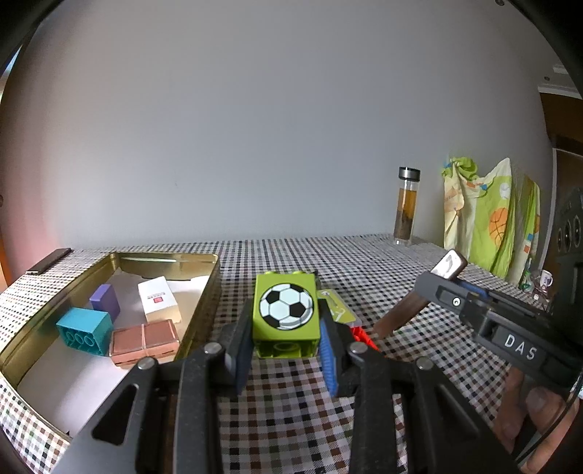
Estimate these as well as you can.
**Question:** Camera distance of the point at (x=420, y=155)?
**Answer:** The estimated depth of the point at (x=420, y=155) from the camera is 59.0 centimeters.

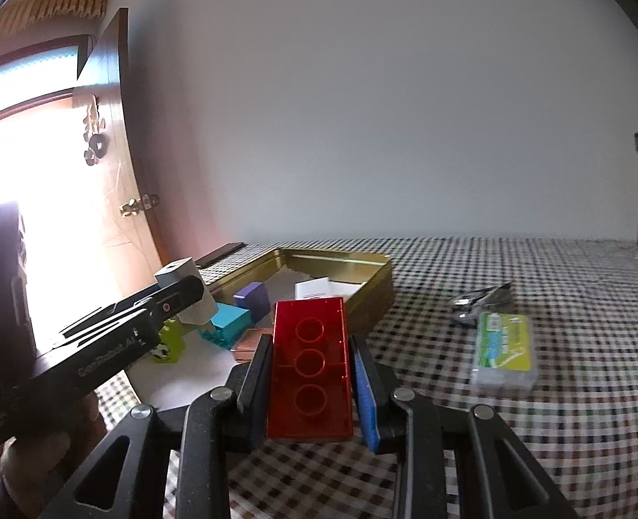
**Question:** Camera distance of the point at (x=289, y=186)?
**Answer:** The estimated depth of the point at (x=289, y=186) from the camera is 62.9 centimeters.

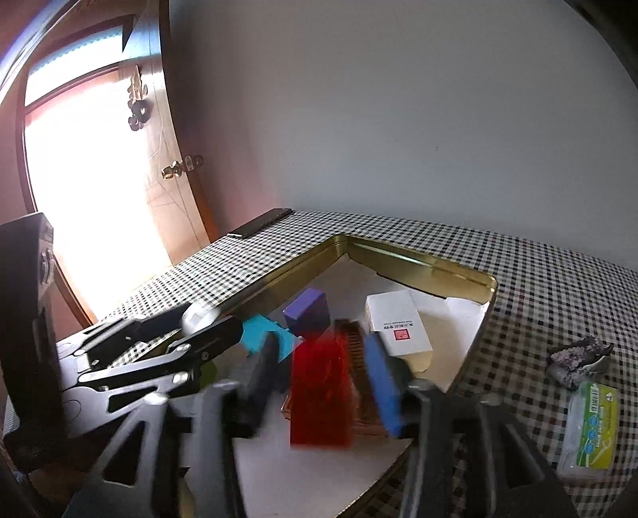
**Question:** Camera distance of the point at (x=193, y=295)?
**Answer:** The estimated depth of the point at (x=193, y=295) from the camera is 34.1 centimeters.

